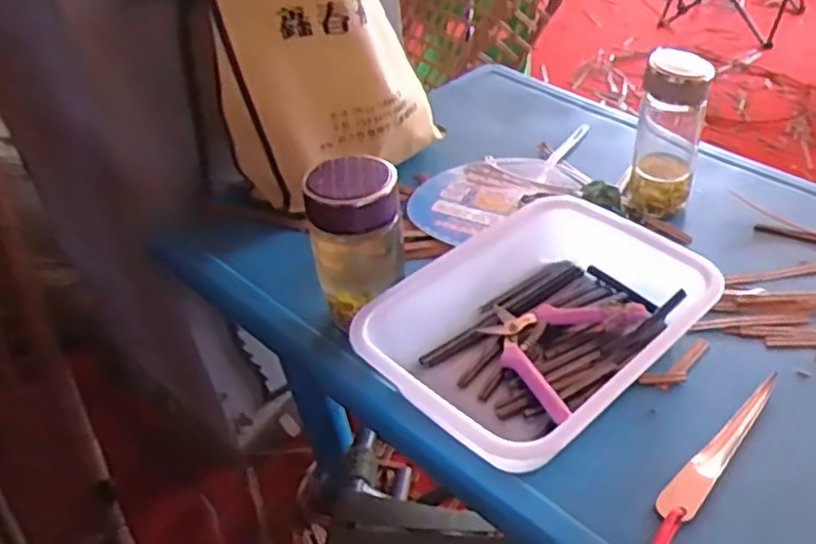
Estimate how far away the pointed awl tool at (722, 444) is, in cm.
54.1
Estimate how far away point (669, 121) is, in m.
0.693
